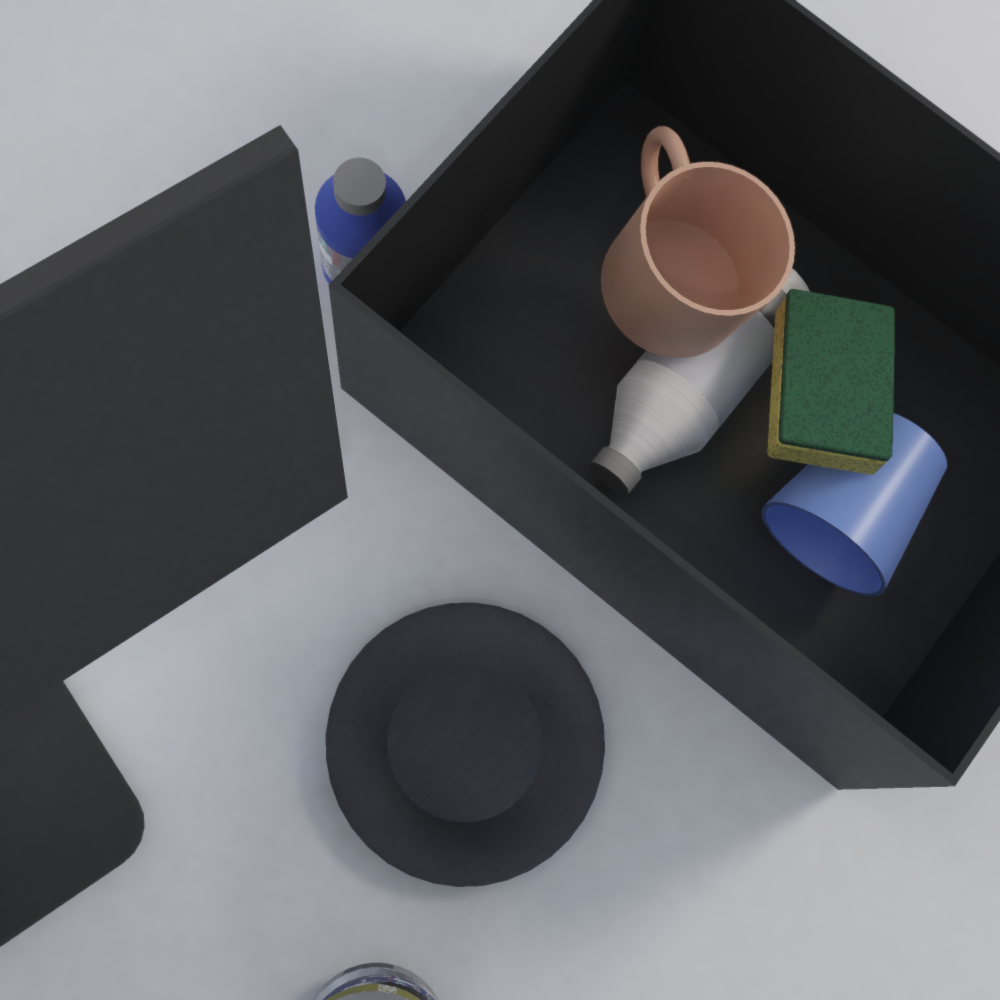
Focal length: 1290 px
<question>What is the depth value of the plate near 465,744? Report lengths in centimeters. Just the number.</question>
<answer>77.7</answer>
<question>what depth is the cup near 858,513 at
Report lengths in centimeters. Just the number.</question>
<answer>74.2</answer>
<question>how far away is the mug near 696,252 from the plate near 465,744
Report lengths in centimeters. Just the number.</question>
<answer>33.0</answer>
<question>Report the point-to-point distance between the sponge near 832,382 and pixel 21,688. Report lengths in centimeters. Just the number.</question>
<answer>46.6</answer>
